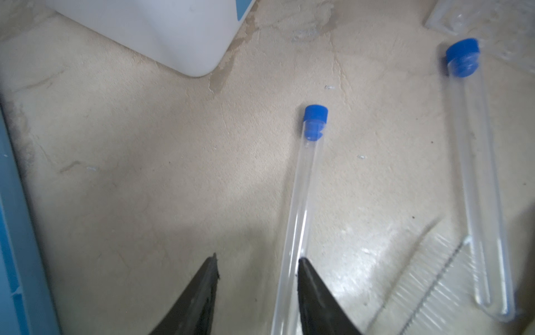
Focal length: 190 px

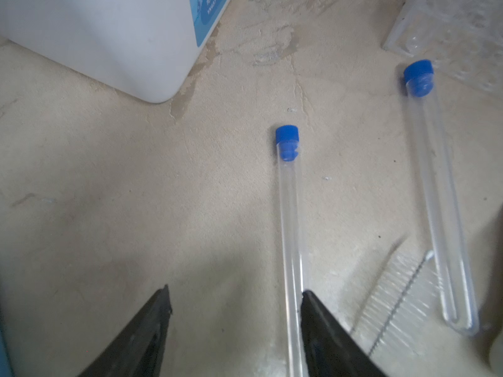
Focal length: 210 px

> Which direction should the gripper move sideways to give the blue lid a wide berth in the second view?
Left
